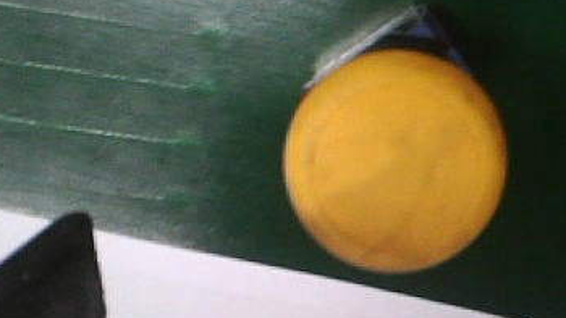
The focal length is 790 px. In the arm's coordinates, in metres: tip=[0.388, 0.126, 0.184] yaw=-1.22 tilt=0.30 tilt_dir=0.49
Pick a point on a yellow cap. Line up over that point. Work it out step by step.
Yellow cap: pixel (397, 159)
Where the gripper would land: (383, 235)
Gap right in the image ≈ 0.003 m
Gap up in the image ≈ 0.013 m
Image right, in the arm's axes = (cos(yaw), sin(yaw)) = (cos(-1.22), sin(-1.22)) = (0.344, -0.939)
Image up, in the arm's axes = (-sin(yaw), cos(yaw)) = (0.939, 0.344)
Move = gap right * image right + gap up * image up = 0.003 * (0.344, -0.939) + 0.013 * (0.939, 0.344) = (0.013, 0.002) m
New position = tip + move = (0.388, 0.126) + (0.013, 0.002) = (0.401, 0.128) m
Distance to move = sqrt(0.013^2 + 0.002^2) = 0.013 m
Lined up to begin with (within 0.02 m)? 0.013 < 0.02, so yes
